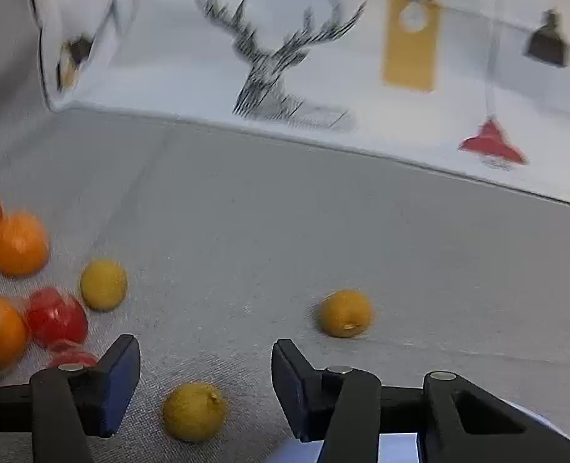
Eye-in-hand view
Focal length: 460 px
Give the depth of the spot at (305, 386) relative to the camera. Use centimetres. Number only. 10.2
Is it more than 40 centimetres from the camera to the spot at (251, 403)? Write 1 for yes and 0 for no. 0
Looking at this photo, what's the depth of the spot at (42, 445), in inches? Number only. 2.4
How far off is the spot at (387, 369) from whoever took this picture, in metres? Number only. 0.236
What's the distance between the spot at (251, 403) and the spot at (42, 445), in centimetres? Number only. 15.7
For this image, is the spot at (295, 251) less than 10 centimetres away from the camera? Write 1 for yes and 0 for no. 0
